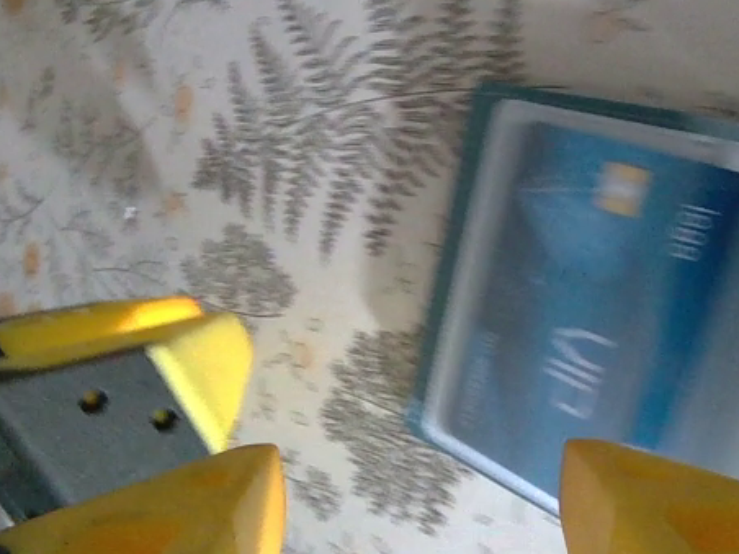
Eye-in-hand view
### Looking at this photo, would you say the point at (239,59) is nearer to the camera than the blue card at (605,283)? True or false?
false

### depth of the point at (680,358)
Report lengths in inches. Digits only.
5.3

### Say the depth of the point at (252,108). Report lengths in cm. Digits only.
23.8

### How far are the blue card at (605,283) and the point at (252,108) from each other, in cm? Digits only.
15.1

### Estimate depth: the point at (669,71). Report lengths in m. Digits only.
0.139

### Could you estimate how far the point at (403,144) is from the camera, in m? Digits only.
0.192

